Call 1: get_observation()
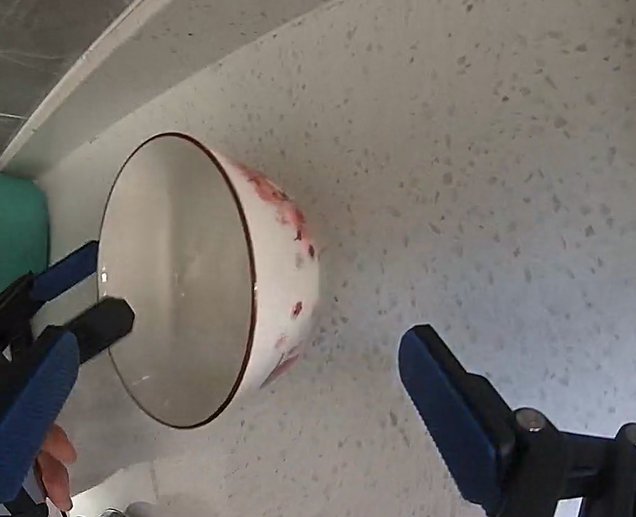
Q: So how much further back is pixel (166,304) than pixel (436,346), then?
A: Pixel (166,304) is farther from the camera than pixel (436,346) by 2.5 inches.
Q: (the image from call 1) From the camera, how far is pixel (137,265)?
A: By my estimate, pixel (137,265) is 6.6 inches from the camera.
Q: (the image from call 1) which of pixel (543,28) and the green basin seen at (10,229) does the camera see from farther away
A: As for pixel (543,28) and the green basin seen at (10,229), the farther away is the green basin seen at (10,229).
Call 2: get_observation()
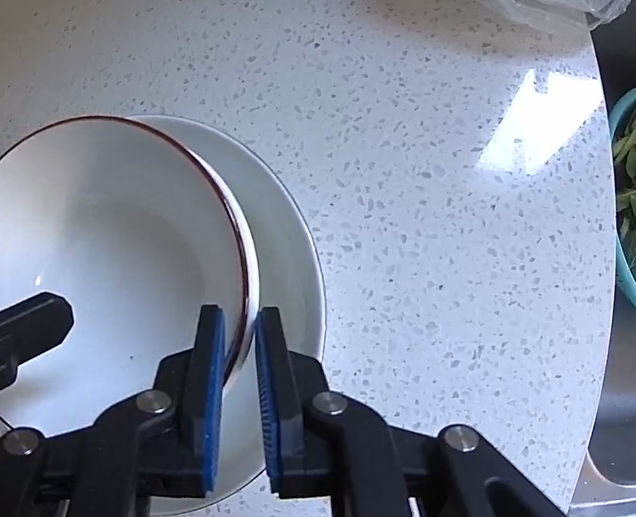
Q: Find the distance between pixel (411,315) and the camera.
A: The z-distance from the camera to pixel (411,315) is 6.6 inches.
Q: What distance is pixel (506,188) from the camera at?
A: In this image, the depth of pixel (506,188) is roughly 6.7 inches.
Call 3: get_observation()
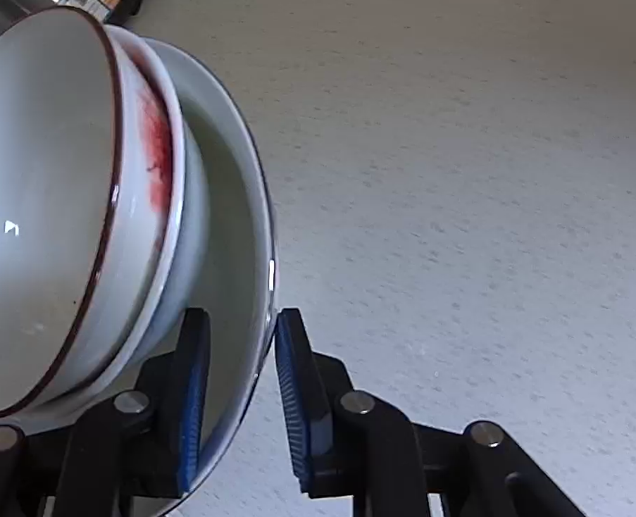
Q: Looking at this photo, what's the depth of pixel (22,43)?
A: The z-distance from the camera to pixel (22,43) is 4.5 inches.
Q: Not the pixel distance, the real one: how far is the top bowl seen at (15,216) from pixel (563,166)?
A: Measured point to point, the top bowl seen at (15,216) and pixel (563,166) are 10.9 inches apart.
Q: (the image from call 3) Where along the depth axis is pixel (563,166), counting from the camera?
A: Pixel (563,166) appears at a camera distance of 8.5 inches.
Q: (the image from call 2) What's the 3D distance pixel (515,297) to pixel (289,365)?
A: A straight line from pixel (515,297) to pixel (289,365) would be 4.3 inches long.
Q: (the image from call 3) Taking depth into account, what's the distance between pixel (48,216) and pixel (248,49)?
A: The straight-line distance between pixel (48,216) and pixel (248,49) is 9.3 inches.
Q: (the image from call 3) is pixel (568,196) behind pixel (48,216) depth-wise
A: yes
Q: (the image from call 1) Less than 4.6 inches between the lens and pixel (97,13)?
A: no
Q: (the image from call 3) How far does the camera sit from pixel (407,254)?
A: The scene depth at pixel (407,254) is 9.4 inches.
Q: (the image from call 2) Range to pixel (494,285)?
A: Pixel (494,285) is at a depth of 6.5 inches.
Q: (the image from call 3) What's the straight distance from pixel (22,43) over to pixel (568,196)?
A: The estimated distance from pixel (568,196) to pixel (22,43) is 10.6 inches.
